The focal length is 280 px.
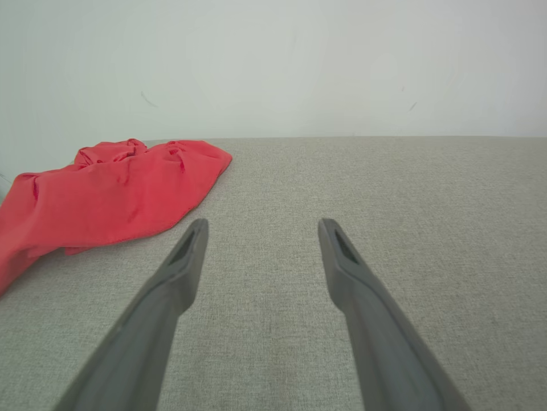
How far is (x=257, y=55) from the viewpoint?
1.705 feet

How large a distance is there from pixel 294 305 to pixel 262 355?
43 mm

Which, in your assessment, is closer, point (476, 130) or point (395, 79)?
point (395, 79)

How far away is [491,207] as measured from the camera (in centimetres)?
30.5

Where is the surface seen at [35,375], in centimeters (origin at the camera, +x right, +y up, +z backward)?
(-16.6, -11.9, -18.2)

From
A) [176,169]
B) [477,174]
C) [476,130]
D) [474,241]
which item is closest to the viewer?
[474,241]

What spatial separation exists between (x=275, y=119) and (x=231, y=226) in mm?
383

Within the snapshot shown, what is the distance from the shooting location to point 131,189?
10.93 inches

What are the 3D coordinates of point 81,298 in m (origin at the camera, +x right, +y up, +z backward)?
(-0.159, -0.077, -0.221)

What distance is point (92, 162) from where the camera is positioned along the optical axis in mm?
288

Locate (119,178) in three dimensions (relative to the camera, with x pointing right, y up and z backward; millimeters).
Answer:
(-157, 28, -276)

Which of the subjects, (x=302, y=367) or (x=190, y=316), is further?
(x=190, y=316)

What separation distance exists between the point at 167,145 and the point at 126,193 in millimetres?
108

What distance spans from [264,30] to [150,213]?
411 mm

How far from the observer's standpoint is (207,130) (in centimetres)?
60.3

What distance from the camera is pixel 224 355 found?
0.194 meters

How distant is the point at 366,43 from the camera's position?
1.693 feet

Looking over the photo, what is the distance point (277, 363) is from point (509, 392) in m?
0.152

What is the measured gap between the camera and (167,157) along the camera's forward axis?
0.318 metres

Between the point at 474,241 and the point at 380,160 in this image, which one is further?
the point at 380,160

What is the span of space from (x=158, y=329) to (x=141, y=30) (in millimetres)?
584

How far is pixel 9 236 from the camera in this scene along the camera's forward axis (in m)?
0.218

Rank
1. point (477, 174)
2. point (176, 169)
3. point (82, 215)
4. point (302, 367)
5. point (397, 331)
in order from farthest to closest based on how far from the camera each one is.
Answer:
point (477, 174), point (176, 169), point (82, 215), point (302, 367), point (397, 331)
